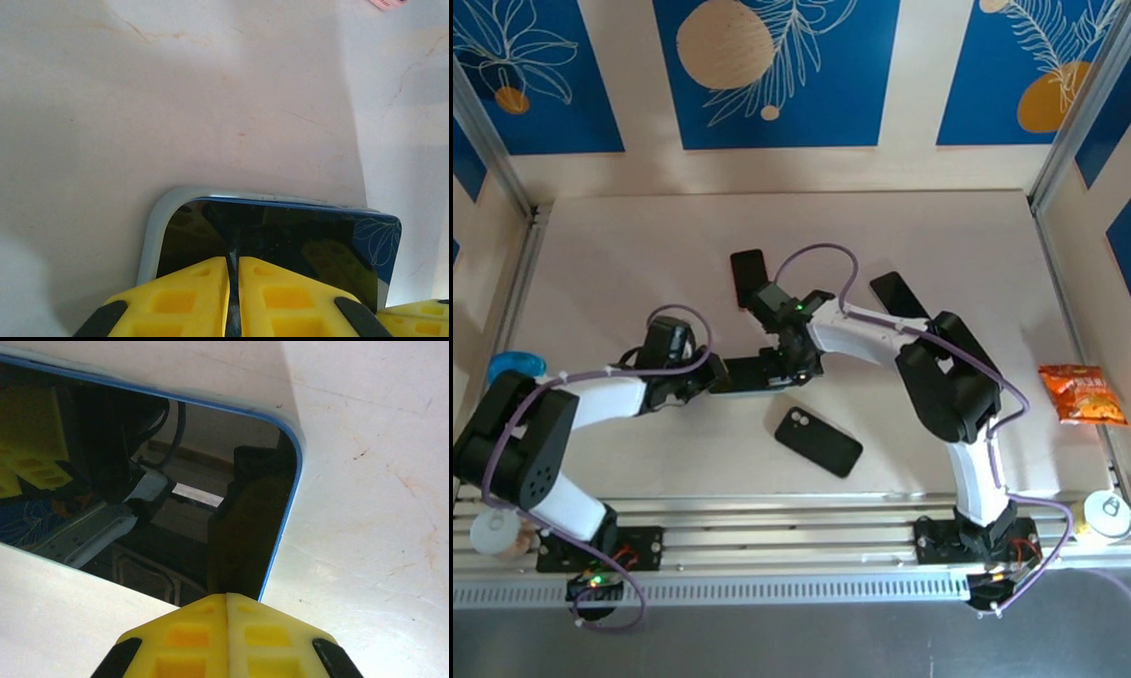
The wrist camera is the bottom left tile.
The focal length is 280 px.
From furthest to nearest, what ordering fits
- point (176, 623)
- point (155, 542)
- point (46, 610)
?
point (46, 610) → point (155, 542) → point (176, 623)

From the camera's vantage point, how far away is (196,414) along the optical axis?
8.2 centimetres

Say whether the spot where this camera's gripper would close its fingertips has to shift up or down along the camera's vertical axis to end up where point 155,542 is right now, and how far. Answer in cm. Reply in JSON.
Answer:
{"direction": "up", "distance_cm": 2.2}

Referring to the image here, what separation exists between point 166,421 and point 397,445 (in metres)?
0.066

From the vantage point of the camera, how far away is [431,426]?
2.79 inches

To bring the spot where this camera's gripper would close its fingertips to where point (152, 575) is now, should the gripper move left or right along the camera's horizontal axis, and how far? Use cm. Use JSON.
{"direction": "left", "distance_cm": 2.8}

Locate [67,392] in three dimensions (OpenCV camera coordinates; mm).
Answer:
(-45, -34, 80)

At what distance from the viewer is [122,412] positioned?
0.263 feet

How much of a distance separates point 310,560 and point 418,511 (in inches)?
1.37

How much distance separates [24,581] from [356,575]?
0.471 ft

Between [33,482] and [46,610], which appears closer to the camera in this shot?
[33,482]

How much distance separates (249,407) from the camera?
79 mm

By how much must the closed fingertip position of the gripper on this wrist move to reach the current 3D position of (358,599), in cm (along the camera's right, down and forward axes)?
(4.6, -0.2, 0.1)

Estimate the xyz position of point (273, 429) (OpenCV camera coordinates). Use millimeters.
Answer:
(15, -23, 79)

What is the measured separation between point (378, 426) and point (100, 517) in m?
0.091

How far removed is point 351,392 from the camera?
72 millimetres

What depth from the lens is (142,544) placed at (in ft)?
0.321

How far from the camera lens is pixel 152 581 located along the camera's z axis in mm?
105

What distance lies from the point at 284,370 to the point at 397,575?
73 millimetres

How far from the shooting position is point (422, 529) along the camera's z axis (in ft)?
0.266

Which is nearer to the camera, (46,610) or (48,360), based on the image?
(48,360)

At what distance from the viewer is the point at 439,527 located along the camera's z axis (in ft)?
0.263

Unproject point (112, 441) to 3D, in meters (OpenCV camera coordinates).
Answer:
(-0.034, -0.021, 0.084)

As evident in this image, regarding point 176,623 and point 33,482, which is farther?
point 33,482

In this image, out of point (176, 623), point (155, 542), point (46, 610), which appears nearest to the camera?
point (176, 623)

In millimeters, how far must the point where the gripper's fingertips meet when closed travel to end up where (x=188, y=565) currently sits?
19
